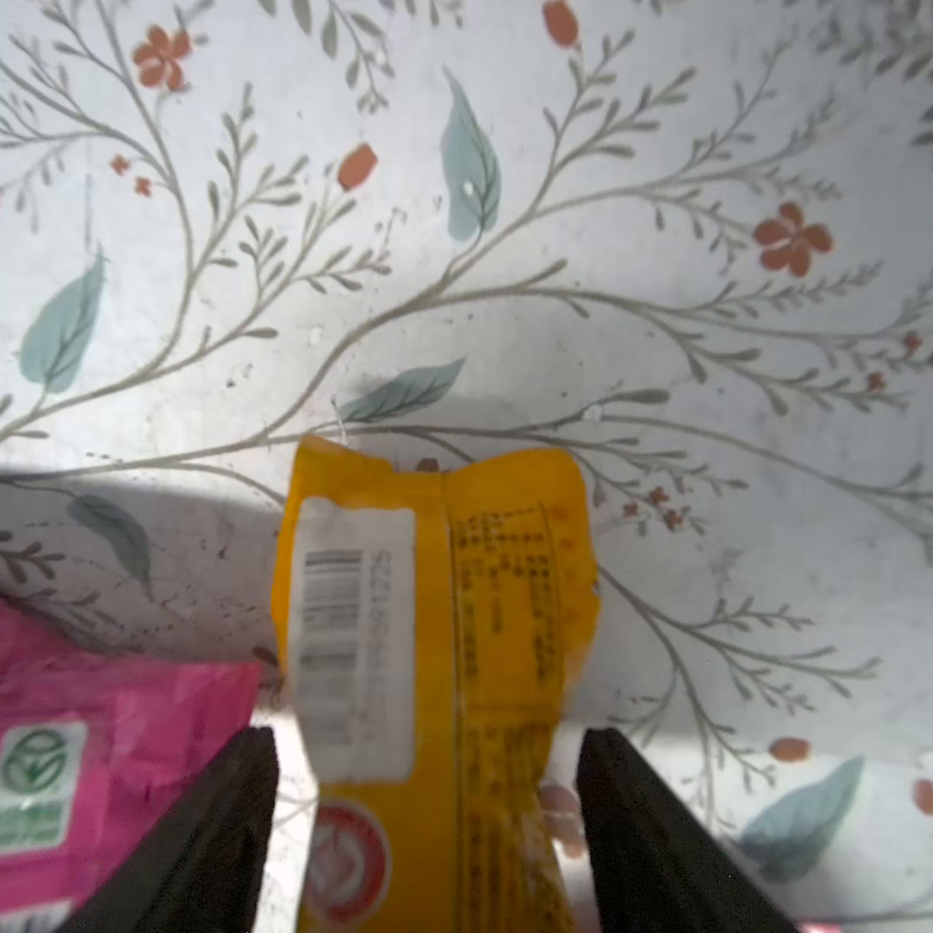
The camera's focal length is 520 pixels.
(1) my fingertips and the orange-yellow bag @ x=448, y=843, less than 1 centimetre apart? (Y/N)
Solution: N.
